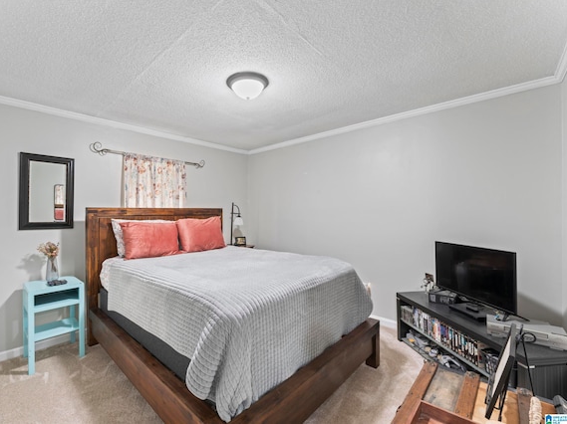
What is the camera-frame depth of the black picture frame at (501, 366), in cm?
107.4
